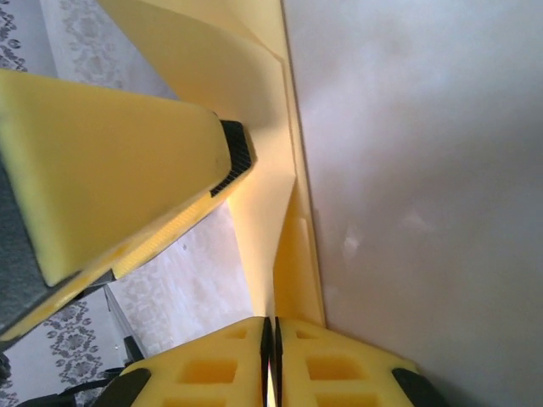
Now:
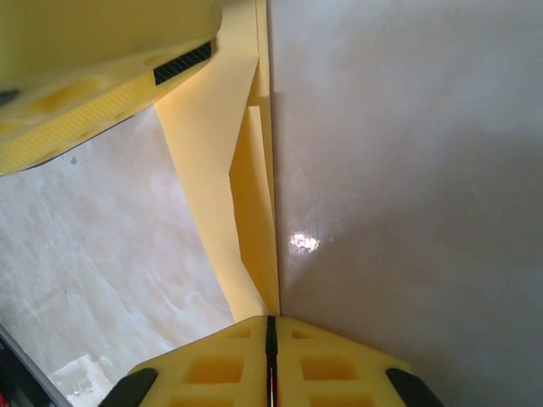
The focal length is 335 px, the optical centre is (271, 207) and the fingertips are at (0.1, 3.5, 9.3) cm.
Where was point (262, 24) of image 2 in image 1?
[297, 152]
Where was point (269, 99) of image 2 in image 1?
[311, 215]
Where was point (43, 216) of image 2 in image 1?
[171, 287]
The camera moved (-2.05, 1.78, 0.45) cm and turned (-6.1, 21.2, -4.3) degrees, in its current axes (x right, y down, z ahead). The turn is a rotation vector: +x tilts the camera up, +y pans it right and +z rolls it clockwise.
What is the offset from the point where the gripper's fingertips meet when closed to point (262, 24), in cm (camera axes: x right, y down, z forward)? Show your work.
Same point in image 1: (297, 152)
Lens distortion: small
Corrected for the turn = (297, 152) rotated by (6.1, -21.2, 4.3) degrees = (175, 109)
Disparity in x = 175 - 262 = -87 px
Pixels from centre = 175 - 271 = -96 px
Depth = (focal length * move right - pixels from centre * move ahead) / disparity = (335 * (-2.05) - (-96) * 0.45) / (-87) = (-686.75 - (-43.2)) / (-87) = -643.55 / (-87) = 7.4 cm
Right of the camera = (x - centre x) * depth / focal length = (262 - 271) * 7.4 / 335 = -0.2 cm
Down from the camera = (y - centre y) * depth / focal length = (24 - 207) * 7.4 / 335 = -4.0 cm
Offset = (right, down, depth) - fingertips = (-0.2, -4.0, 7.4) - (0.1, 3.5, 9.3) = (-0.3, -7.5, -1.9) cm
Between the fingers? no
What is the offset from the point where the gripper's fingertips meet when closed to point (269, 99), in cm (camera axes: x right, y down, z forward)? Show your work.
Same point in image 1: (311, 215)
Lens distortion: small
Corrected for the turn = (311, 215) rotated by (6.1, -21.2, 4.3) degrees = (186, 177)
Disparity in x = 186 - 269 = -83 px
Pixels from centre = 186 - 271 = -85 px
Depth = (focal length * move right - pixels from centre * move ahead) / disparity = (335 * (-2.05) - (-85) * 0.45) / (-83) = (-686.75 - (-38.25)) / (-83) = -648.5 / (-83) = 7.8 cm
Right of the camera = (x - centre x) * depth / focal length = (269 - 271) * 7.8 / 335 = 0.0 cm
Down from the camera = (y - centre y) * depth / focal length = (99 - 207) * 7.8 / 335 = -2.5 cm
Offset = (right, down, depth) - fingertips = (0.0, -2.5, 7.8) - (0.1, 3.5, 9.3) = (-0.1, -6.0, -1.5) cm
Between the fingers? no
